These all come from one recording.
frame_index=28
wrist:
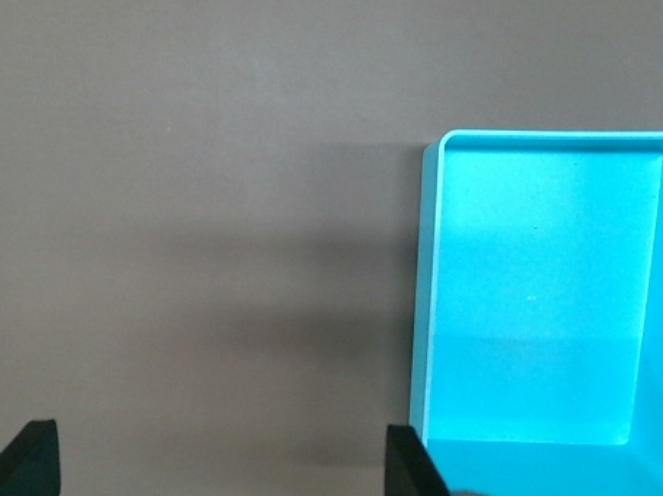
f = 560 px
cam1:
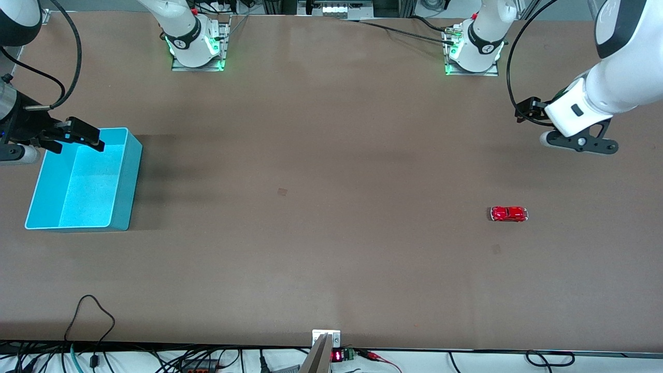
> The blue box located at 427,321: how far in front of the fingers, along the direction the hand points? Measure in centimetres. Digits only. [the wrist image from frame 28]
31.1
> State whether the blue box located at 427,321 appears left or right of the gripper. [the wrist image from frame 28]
right
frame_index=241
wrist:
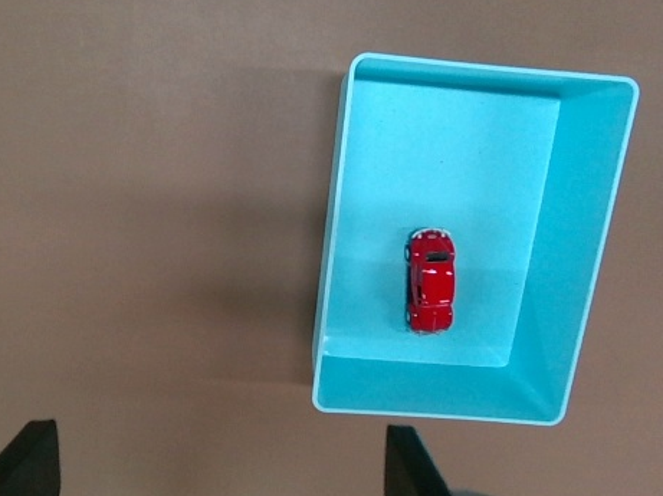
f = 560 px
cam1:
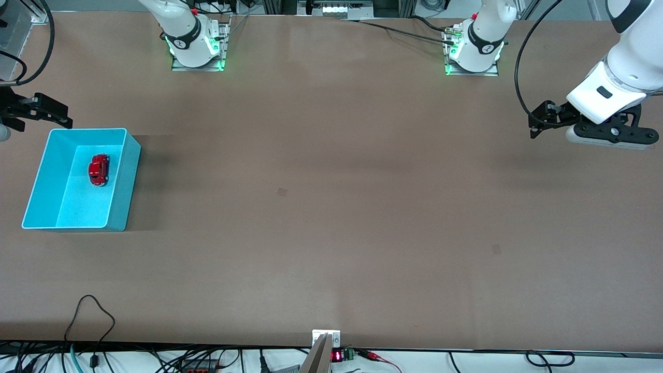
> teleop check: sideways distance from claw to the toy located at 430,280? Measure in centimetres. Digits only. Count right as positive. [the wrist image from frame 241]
17.7
